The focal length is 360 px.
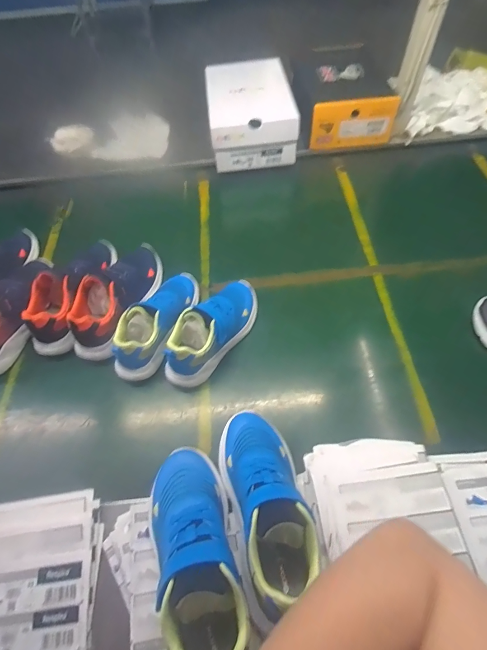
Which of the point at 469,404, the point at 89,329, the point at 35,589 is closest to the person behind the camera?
the point at 35,589

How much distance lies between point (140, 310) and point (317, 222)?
638mm

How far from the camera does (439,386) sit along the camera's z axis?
30.40 inches

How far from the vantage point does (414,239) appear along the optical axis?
0.860 meters

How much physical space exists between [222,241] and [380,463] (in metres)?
0.710

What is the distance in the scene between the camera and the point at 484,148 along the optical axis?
913mm

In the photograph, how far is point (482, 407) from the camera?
2.263 feet

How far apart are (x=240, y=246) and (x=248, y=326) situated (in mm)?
434

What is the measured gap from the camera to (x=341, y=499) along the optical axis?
0.454 m

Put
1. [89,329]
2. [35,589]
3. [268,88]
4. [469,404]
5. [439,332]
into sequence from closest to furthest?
1. [35,589]
2. [89,329]
3. [469,404]
4. [439,332]
5. [268,88]

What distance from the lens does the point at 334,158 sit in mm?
948

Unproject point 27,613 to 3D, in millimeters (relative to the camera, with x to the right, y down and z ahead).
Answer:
(-253, 338, 425)

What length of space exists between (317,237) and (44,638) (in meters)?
0.982

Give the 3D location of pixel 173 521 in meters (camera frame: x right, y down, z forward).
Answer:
(-0.081, 0.227, 0.418)

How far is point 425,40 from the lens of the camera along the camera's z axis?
2.484 feet

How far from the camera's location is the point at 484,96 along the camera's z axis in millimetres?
926

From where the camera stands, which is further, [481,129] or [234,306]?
[481,129]

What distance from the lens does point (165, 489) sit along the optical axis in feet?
1.485

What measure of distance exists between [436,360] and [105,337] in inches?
26.74

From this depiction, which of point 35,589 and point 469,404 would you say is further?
point 469,404

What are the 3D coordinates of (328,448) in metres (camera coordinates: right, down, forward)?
(0.120, 0.175, 0.511)

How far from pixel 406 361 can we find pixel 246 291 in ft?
1.022

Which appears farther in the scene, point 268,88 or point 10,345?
point 268,88
